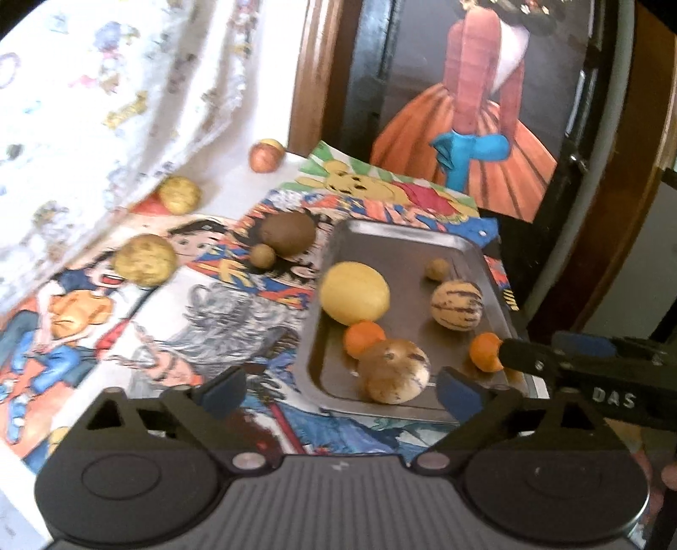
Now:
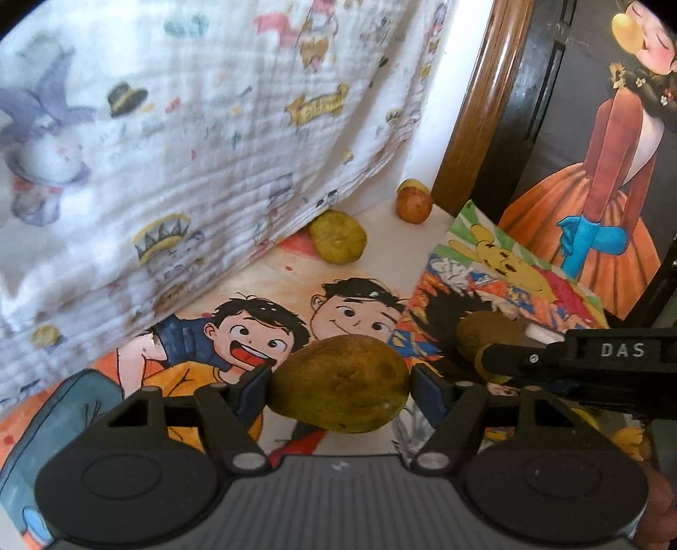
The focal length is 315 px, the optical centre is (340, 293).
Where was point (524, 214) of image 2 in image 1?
[394, 143]
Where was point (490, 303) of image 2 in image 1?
[320, 215]
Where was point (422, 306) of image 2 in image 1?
[246, 227]
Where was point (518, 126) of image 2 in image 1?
[369, 66]
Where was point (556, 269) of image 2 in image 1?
[421, 181]
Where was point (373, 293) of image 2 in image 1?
[207, 226]
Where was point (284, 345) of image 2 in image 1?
hidden
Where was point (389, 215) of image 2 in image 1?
[245, 171]
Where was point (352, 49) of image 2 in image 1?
[141, 67]
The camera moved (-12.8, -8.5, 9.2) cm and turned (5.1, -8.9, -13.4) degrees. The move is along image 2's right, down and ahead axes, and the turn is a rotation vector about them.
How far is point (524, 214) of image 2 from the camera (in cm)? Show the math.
In image 1: (394, 143)
Lens distortion: too large to triangulate
Depth by eye ≈ 73.0 cm
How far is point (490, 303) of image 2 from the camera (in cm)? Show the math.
In image 1: (320, 215)
Lens distortion: too large to triangulate
Depth by eye ≈ 37.4 cm
